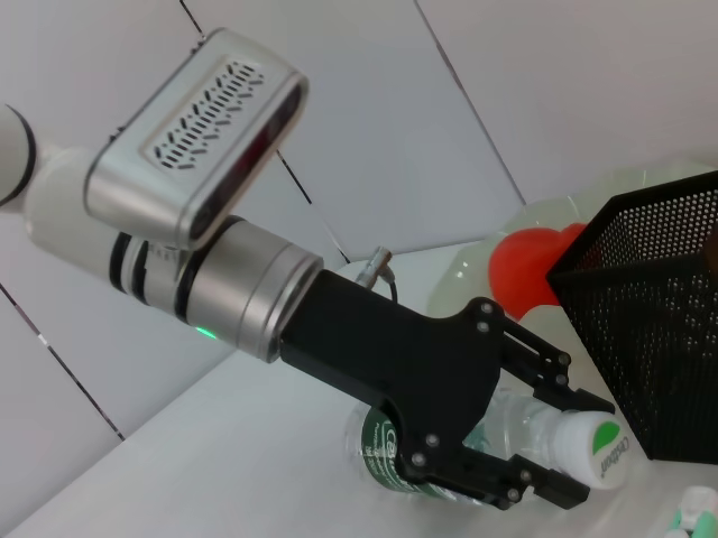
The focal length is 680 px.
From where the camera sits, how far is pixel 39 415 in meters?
0.84

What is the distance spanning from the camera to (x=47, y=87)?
33.32 inches

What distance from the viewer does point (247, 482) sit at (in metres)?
0.56

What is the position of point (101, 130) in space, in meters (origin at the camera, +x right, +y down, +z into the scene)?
(-0.339, -0.179, 0.878)

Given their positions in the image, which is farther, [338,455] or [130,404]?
[130,404]

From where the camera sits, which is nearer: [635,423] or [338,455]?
[635,423]

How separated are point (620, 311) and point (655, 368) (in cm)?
3.1

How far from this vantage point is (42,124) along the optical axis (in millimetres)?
842

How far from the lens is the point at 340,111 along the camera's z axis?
0.83 metres

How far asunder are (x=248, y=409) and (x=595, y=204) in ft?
1.32

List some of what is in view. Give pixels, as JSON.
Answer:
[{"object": "white cap", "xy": [589, 450]}]

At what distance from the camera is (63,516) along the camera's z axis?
742 millimetres

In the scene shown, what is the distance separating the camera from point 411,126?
2.451 feet

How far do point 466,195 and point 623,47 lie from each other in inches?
10.32

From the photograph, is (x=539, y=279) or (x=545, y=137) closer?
(x=539, y=279)

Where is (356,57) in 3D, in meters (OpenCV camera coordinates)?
(-0.011, -0.233, 0.745)

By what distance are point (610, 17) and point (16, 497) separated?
32.17 inches

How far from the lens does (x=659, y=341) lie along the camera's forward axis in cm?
28.6
